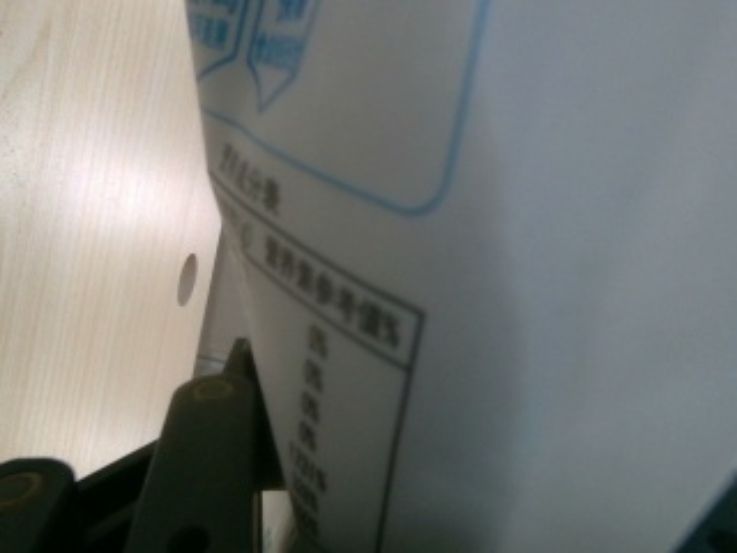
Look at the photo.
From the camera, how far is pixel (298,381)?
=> Depth: 6.7 centimeters.
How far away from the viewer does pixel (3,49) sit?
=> Its depth is about 17.3 centimeters.
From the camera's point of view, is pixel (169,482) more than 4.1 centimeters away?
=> Yes.
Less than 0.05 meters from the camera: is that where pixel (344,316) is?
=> No.
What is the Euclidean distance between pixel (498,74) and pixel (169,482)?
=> Looks like 6.2 centimeters.
